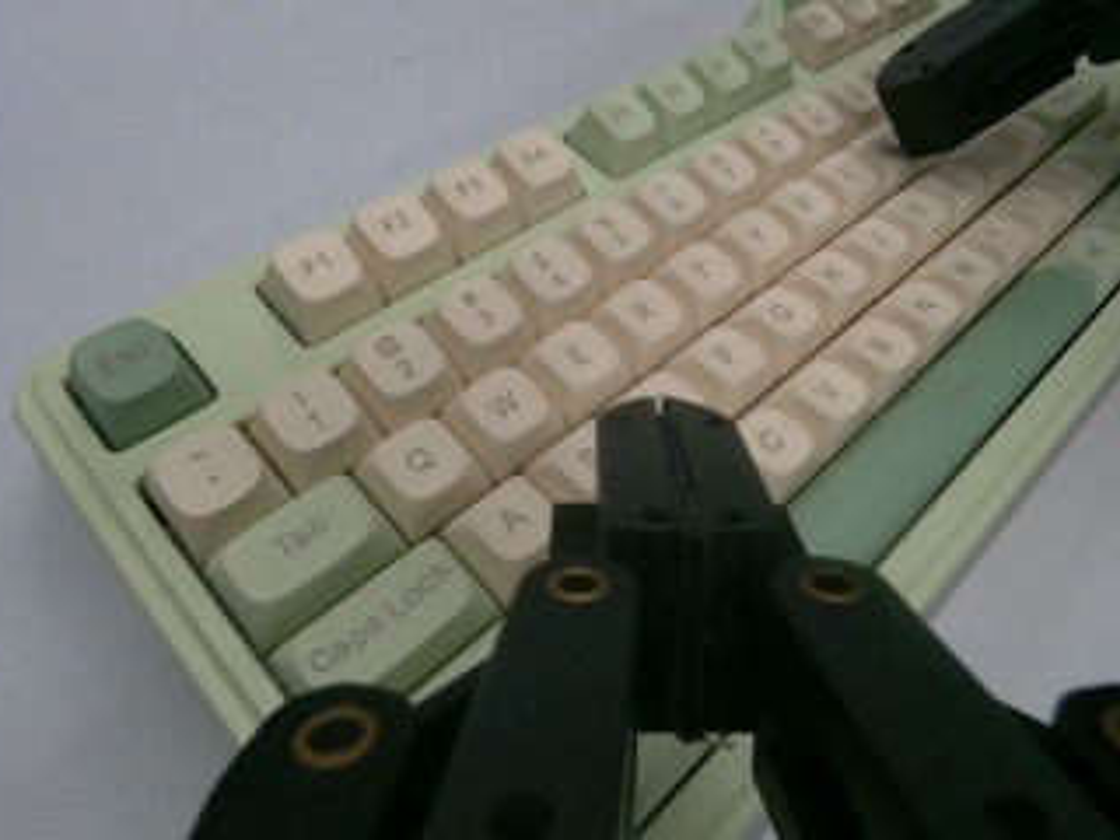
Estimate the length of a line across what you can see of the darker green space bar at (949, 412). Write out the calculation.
Actual size: about 1.7 cm
Edges: (918, 381), (980, 443)
Apparent size = sqrt((980 - 918)^2 + (443 - 381)^2) = 88 px
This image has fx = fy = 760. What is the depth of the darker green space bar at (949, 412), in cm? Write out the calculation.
Depth = focal length * actual size / apparent size = 760 * 1.7 / 88 = 14.7 cm
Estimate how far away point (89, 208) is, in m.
0.20
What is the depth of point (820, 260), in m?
0.17
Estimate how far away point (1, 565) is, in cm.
14.4
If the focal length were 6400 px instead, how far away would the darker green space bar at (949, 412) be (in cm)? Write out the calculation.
Depth = focal length * actual size / apparent size = 6400 * 1.7 / 88 = 123.6 cm
